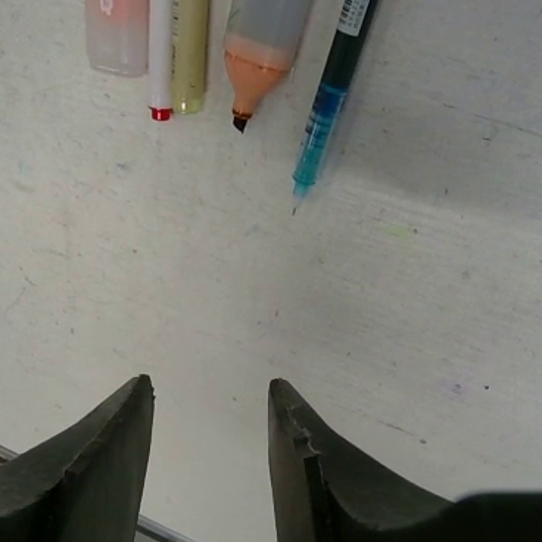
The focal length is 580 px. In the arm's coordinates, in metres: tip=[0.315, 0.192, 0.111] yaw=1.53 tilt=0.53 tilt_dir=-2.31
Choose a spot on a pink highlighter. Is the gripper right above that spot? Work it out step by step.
Pink highlighter: at (125, 0)
Going straight down, the gripper lands at: (320, 249)
Gap right in the picture ≈ -0.068 m
Gap up in the picture ≈ 0.084 m
Picture right, in the arm's axes = (cos(yaw), sin(yaw)) = (cos(1.53), sin(1.53)) = (0.041, 0.999)
Picture up, in the arm's axes = (-sin(yaw), cos(yaw)) = (-0.999, 0.041)
Move = gap right × picture right + gap up × picture up = -0.068 × (0.041, 0.999) + 0.084 × (-0.999, 0.041) = (-0.087, -0.064) m
Goal = tip + move = (0.315, 0.192) + (-0.087, -0.064) = (0.228, 0.128) m
Length of the move = √((-0.087)² + (-0.064)²) = 0.108 m
Lined up (within 0.02 m)? 0.108 ≥ 0.02, so no
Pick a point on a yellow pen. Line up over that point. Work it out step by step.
Yellow pen: at (192, 71)
Going straight down, the gripper lands at: (320, 249)
Gap right in the picture ≈ -0.048 m
Gap up in the picture ≈ 0.062 m
Picture right, in the arm's axes = (cos(yaw), sin(yaw)) = (cos(1.53), sin(1.53)) = (0.041, 0.999)
Picture up, in the arm's axes = (-sin(yaw), cos(yaw)) = (-0.999, 0.041)
Move = gap right × picture right + gap up × picture up = -0.048 × (0.041, 0.999) + 0.062 × (-0.999, 0.041) = (-0.064, -0.045) m
Goal = tip + move = (0.315, 0.192) + (-0.064, -0.045) = (0.251, 0.147) m
Length of the move = √((-0.064)² + (-0.045)²) = 0.078 m
Lined up already (within 0.02 m)? 0.078 ≥ 0.02, so no
